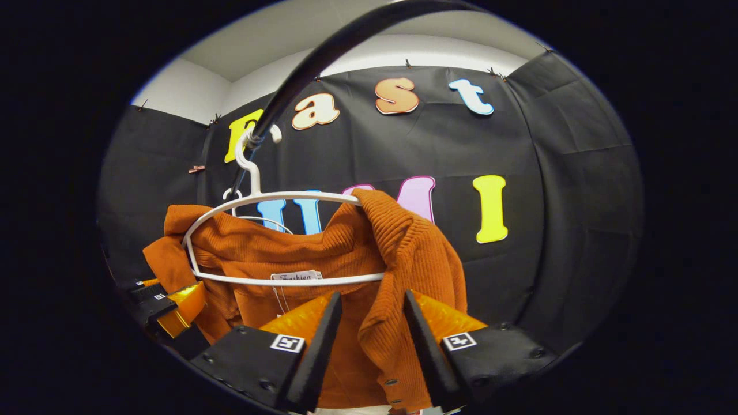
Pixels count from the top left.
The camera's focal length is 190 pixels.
What is the direct line distance between the surface at (333, 80) and the sweater near (259, 253)? A rough figure will do. Use a full sentence.
The estimated distance from the sweater near (259, 253) to the surface at (333, 80) is 1.00 m.

depth of the surface at (320, 126)
A rough figure will do. Use a full sentence.
The surface at (320, 126) lies at roughly 0.71 m from the camera.

quick q: the sweater near (259, 253) under 0.12 m from the cam? Reply YES or NO.
NO

Given the surface at (248, 323) and the surface at (406, 96), return the one farther from the camera. Use a full sentence.
In terms of distance to the camera, between the surface at (248, 323) and the surface at (406, 96) the larger belongs to the surface at (406, 96).

I'd like the distance from the camera to the surface at (333, 80). A rough figure will do. Use a full sentence.
From the look of it, the surface at (333, 80) is 0.72 m from the camera.

Depth estimate for the surface at (301, 173), please. A rough figure will do. Use a full sentence.
In camera coordinates, the surface at (301, 173) has a depth of 0.70 m.

What's the distance to the surface at (226, 240) from the camera position? A rough figure will do. Tell me briefly.
The scene depth at the surface at (226, 240) is 0.16 m.

